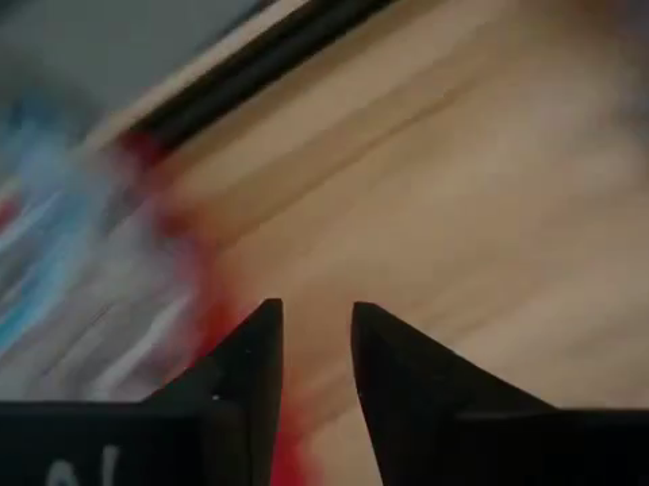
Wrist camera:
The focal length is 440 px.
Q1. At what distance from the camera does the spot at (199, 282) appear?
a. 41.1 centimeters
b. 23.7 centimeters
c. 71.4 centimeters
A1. b

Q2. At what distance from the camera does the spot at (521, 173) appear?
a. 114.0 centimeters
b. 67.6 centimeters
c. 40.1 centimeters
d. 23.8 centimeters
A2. d

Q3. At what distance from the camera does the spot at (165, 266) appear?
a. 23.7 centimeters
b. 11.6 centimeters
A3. a

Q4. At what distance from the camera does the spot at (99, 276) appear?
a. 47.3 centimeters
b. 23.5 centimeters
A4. b

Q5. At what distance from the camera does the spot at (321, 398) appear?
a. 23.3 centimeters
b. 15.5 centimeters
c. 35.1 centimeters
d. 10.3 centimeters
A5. a

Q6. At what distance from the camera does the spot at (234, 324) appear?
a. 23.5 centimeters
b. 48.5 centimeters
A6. a

